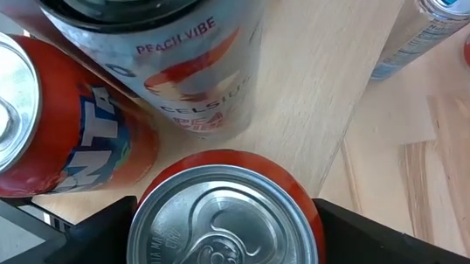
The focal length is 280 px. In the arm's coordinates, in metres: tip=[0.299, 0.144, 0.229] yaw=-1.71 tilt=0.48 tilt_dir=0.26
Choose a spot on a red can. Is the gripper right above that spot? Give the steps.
Red can: at (224, 235)
Going straight down, the gripper lands at: (224, 209)
Gap right in the picture: about 0.003 m
Gap up in the picture: about -0.006 m
Picture right, in the arm's axes = (cos(yaw), sin(yaw)) = (cos(-1.71), sin(-1.71)) = (-0.139, -0.990)
Picture up, in the arm's axes = (-sin(yaw), cos(yaw)) = (0.990, -0.139)
Move = gap right * picture right + gap up * picture up = 0.003 * (-0.139, -0.990) + (-0.006) * (0.990, -0.139) = (-0.006, -0.002) m
New position = tip + move = (0.299, 0.144) + (-0.006, -0.002) = (0.293, 0.142) m
Length of the move = sqrt((-0.006)^2 + (-0.002)^2) = 0.006 m
Lined up (within 0.02 m)? 0.006 < 0.02, so yes
